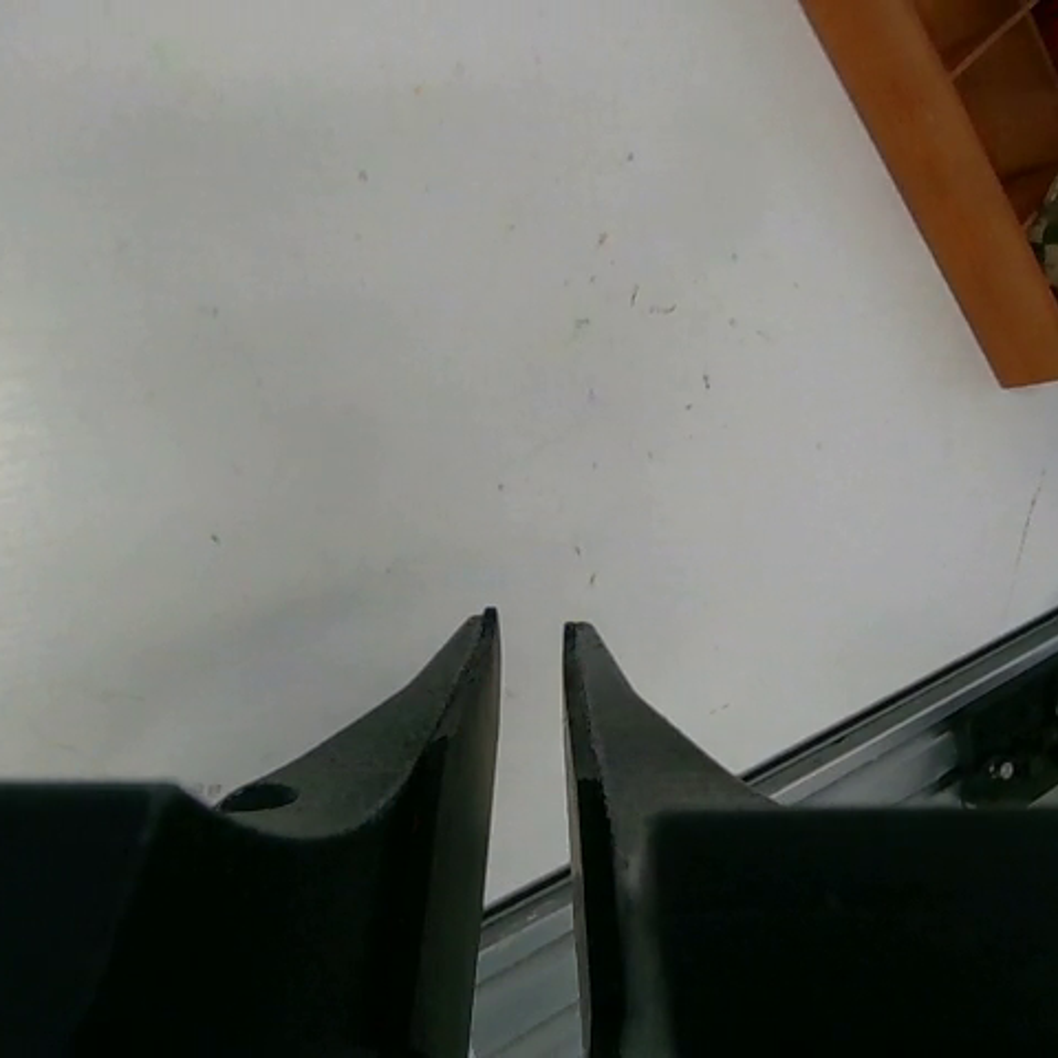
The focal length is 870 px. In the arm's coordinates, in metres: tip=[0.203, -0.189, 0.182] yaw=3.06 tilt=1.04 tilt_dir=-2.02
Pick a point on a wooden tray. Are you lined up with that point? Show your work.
Wooden tray: pixel (944, 111)
Spot straight below the gripper: (287, 607)
Offset right in the picture ≈ 0.293 m
Offset up in the picture ≈ 0.241 m
Picture right, in the arm's axes = (cos(yaw), sin(yaw)) = (cos(3.06), sin(3.06)) = (-0.997, 0.082)
Picture up, in the arm's axes = (-sin(yaw), cos(yaw)) = (-0.082, -0.997)
Move = offset right × picture right + offset up × picture up = 0.293 × (-0.997, 0.082) + 0.241 × (-0.082, -0.997) = (-0.312, -0.216) m
Target = tip + move = (0.203, -0.189) + (-0.312, -0.216) = (-0.109, -0.405) m
Length of the move = √((-0.312)² + (-0.216)²) = 0.379 m
Lined up (within 0.02 m)? 0.379 ≥ 0.02, so no
